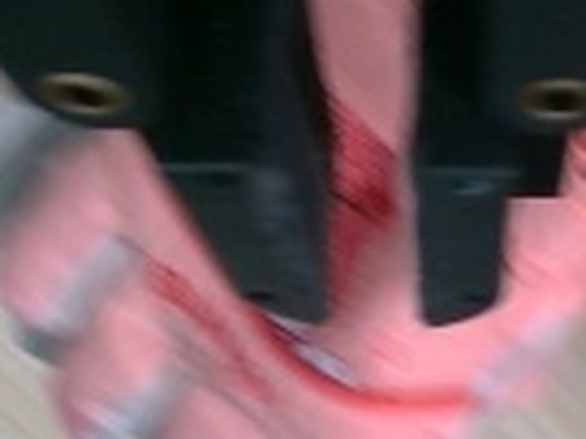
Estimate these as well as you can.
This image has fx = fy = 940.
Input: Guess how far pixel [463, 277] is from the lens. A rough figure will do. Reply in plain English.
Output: Seen from the camera, pixel [463, 277] lies at a depth of 93 mm.
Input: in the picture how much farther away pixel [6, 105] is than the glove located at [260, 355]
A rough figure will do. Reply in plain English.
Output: Compared with the glove located at [260, 355], pixel [6, 105] is farther from the lens by 90 mm.
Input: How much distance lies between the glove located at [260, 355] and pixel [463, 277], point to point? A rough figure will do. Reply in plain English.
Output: In the real scene, the glove located at [260, 355] and pixel [463, 277] are separated by 69 mm, point to point.
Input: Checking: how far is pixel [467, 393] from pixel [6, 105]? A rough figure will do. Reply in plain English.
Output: The Euclidean distance from pixel [467, 393] to pixel [6, 105] measures 148 mm.
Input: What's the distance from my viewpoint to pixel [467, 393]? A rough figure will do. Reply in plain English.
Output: The depth of pixel [467, 393] is 145 mm.
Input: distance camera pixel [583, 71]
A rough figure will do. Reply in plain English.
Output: From the lens, pixel [583, 71] is about 65 mm away.
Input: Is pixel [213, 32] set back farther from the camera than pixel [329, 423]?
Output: no
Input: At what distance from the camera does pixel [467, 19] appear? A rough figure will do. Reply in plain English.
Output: The depth of pixel [467, 19] is 77 mm.
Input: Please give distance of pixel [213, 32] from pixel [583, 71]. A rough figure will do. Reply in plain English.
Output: The direct distance between pixel [213, 32] and pixel [583, 71] works out to 30 mm.
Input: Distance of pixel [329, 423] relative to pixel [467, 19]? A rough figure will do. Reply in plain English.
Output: The straight-line distance between pixel [467, 19] and pixel [329, 423] is 89 mm.
